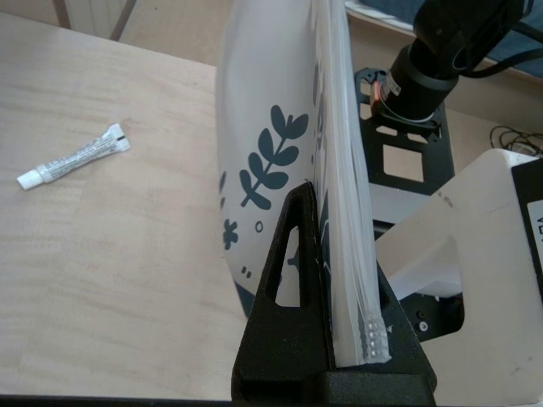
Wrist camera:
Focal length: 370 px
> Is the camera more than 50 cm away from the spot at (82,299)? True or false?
False.
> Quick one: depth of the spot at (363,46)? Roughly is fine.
About 135 cm.
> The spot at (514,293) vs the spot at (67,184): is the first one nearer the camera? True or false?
True.
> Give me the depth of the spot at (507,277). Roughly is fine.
About 18 cm.
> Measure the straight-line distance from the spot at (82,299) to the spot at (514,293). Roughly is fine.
About 24 cm.
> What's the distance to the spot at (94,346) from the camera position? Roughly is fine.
About 22 cm.
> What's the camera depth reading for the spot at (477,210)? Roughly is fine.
About 22 cm.
